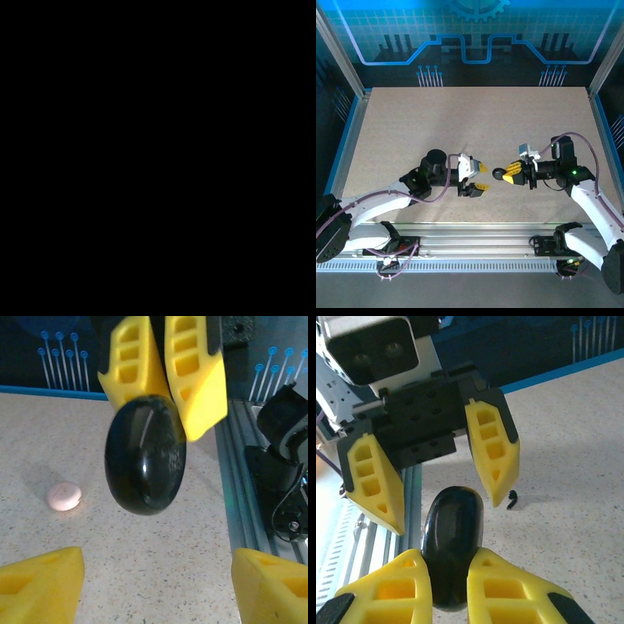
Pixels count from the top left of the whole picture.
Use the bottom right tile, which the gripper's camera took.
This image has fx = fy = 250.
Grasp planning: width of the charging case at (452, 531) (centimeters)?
roughly 1.9 centimeters
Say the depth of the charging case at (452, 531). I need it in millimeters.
The camera is 85 millimeters from the charging case at (452, 531).
